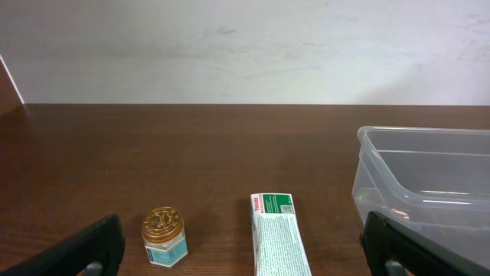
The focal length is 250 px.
Estimate the camera's range to the container @ (423, 181). Answer in cm. Return JSON.
Answer:
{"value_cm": 34.2}
which way to nudge the arm for the container @ (423, 181), left or right
Return JSON.
Answer:
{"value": "right"}
left or right to line up w/ the jar? Return JSON.
Answer:
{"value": "left"}
Quick one: depth of the jar, in cm? Return JSON.
Answer:
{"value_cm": 23.9}
Measure how far the jar sits above or below the gripper's centerline in the wrist view. Answer in cm. Return JSON. Use signs: + is down.
Answer:
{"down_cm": 11.2}
